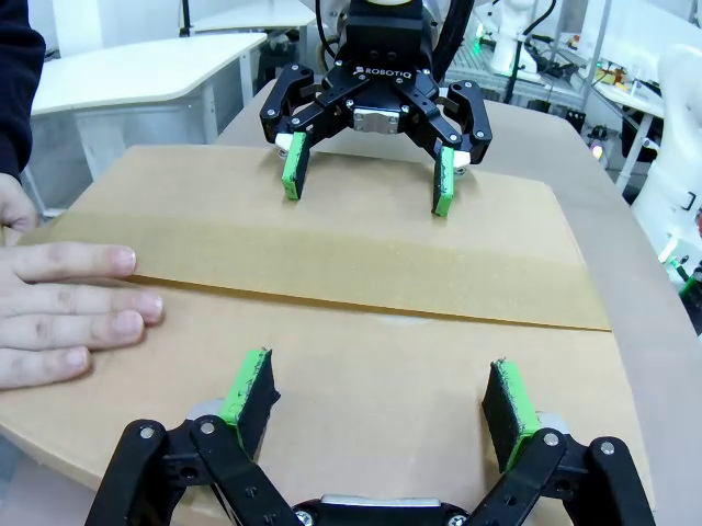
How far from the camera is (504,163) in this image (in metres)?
0.51

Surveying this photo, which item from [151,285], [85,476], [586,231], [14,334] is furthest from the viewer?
[586,231]

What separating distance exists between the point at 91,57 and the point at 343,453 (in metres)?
1.58

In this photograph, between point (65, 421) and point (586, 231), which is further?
point (586, 231)

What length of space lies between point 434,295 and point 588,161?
52.4cm

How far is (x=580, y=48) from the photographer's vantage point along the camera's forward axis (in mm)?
1414

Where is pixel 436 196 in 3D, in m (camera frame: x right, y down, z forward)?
(0.051, -0.044, 0.233)

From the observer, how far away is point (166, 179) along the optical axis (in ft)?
0.84

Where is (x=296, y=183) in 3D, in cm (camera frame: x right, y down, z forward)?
(-3.2, -5.1, 23.3)

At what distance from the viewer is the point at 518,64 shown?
1.31 meters

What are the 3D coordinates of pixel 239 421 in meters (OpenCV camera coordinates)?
(-0.030, 0.041, 0.100)

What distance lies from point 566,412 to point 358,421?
8.4 centimetres

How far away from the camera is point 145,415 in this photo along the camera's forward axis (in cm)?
13.0

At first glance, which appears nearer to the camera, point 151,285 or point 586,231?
point 151,285

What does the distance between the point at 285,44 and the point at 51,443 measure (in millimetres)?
2810

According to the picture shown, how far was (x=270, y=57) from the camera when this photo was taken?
247.5 centimetres

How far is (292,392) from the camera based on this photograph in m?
0.14

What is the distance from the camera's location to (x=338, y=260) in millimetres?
206

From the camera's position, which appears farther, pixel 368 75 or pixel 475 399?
pixel 368 75

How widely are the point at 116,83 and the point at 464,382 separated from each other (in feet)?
3.37

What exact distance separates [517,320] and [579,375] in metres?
0.04

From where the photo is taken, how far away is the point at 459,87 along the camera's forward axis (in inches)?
9.99

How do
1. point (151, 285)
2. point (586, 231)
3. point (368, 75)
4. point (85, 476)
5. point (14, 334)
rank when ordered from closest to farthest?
point (85, 476) → point (14, 334) → point (151, 285) → point (368, 75) → point (586, 231)
